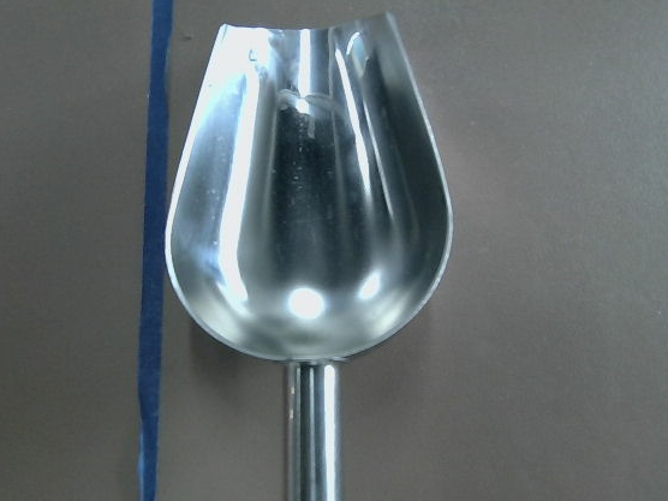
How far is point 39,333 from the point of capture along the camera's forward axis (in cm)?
23.7

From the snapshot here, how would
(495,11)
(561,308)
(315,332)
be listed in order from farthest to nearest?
1. (495,11)
2. (561,308)
3. (315,332)

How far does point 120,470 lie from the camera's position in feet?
0.73

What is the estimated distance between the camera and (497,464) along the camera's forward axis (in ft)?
0.69

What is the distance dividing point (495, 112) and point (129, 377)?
189 millimetres

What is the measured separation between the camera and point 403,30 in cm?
24.4

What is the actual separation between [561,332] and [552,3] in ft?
0.46

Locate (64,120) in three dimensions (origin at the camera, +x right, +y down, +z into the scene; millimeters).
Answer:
(-122, -59, 252)

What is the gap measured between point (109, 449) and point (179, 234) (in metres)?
0.10

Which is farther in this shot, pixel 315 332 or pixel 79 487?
pixel 79 487

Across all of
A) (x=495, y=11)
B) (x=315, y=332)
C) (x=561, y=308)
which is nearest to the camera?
(x=315, y=332)

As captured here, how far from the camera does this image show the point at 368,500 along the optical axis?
0.21m

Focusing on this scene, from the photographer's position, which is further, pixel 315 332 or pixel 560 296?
pixel 560 296

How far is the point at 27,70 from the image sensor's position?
258 mm

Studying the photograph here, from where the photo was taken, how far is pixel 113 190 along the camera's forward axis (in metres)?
0.24

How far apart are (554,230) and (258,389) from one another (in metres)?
0.14

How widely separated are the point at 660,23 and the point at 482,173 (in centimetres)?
9.9

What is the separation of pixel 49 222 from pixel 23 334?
1.94 inches

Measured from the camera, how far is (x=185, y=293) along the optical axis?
189mm

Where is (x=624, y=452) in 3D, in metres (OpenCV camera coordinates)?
(0.110, 0.076, 0.208)

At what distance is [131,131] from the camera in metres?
0.25

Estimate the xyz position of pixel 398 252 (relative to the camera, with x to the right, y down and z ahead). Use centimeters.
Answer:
(2.3, 0.1, 20.1)

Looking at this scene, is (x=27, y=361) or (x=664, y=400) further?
(x=27, y=361)
